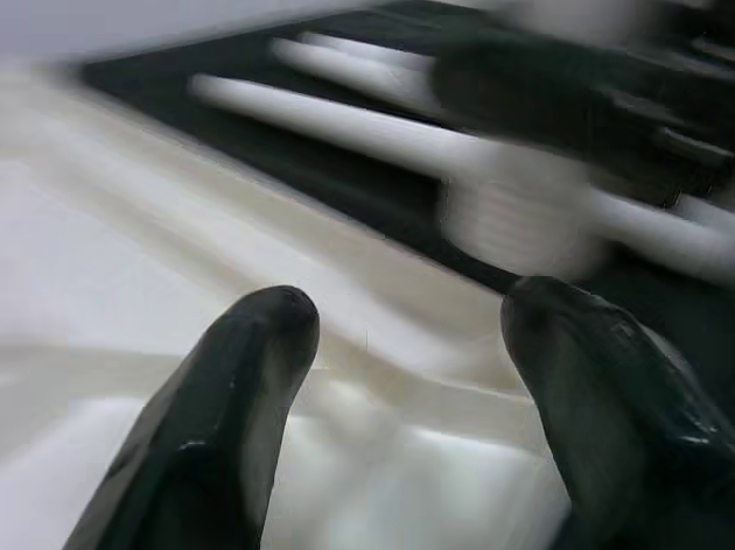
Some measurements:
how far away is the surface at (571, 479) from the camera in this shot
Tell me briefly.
Seen from the camera, the surface at (571, 479) lies at a depth of 7.3cm.
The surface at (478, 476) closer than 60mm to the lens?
No.
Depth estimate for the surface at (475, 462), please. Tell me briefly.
Relative to the camera, the surface at (475, 462) sits at a depth of 15.7cm.
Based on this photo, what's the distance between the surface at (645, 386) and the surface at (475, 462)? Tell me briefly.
The estimated distance from the surface at (475, 462) to the surface at (645, 386) is 10.8cm.
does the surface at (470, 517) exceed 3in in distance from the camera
Yes.
